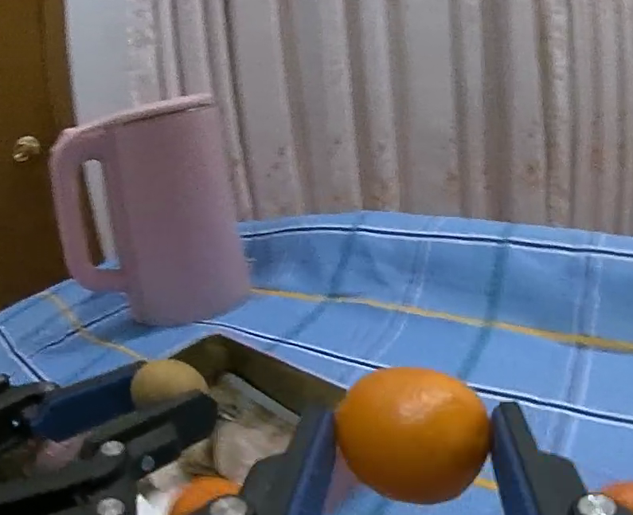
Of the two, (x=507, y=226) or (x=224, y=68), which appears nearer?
(x=507, y=226)

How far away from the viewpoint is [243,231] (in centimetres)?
62.3

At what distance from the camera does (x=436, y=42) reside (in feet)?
3.927

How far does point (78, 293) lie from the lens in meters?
0.530

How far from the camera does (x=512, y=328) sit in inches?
14.24

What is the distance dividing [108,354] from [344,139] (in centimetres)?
84.8

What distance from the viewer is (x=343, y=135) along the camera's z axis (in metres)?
1.145

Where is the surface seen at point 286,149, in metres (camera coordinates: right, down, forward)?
(-0.075, -0.250, 1.117)

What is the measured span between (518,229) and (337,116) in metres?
0.795

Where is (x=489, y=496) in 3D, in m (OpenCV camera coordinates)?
(0.086, 0.123, 0.218)

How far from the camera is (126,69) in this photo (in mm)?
930

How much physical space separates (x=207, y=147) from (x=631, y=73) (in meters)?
1.767

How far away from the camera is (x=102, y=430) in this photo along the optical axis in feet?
0.443

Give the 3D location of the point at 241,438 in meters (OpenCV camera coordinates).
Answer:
(-0.051, 0.114, 0.298)

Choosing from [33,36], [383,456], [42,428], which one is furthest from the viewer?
[33,36]

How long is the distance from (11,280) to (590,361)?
116.6cm

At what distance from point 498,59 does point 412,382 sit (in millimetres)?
1420

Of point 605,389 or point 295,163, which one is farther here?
point 295,163

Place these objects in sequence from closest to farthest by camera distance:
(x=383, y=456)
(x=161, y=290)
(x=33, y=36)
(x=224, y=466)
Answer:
(x=383, y=456) < (x=224, y=466) < (x=161, y=290) < (x=33, y=36)

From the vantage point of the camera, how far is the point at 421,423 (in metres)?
0.104

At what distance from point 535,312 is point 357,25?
3.280 feet

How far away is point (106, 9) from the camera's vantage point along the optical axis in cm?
92.1

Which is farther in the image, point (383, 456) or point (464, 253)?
point (464, 253)
